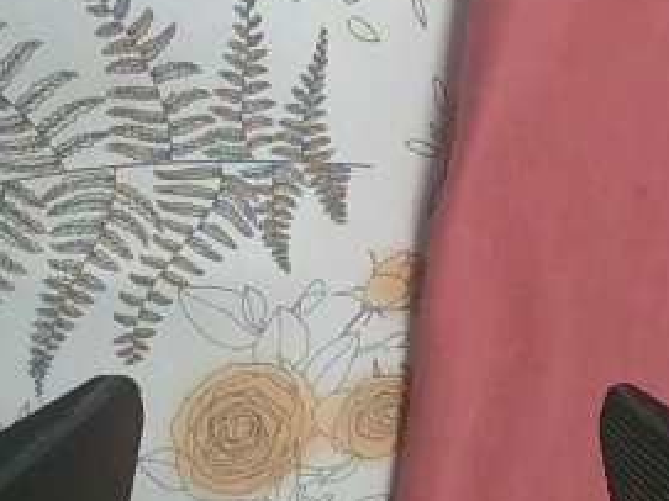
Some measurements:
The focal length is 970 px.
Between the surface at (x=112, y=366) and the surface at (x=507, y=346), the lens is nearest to the surface at (x=112, y=366).
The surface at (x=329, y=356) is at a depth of 0.262 m.
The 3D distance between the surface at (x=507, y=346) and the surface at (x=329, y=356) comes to 0.056 m.
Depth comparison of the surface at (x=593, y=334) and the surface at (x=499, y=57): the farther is the surface at (x=593, y=334).
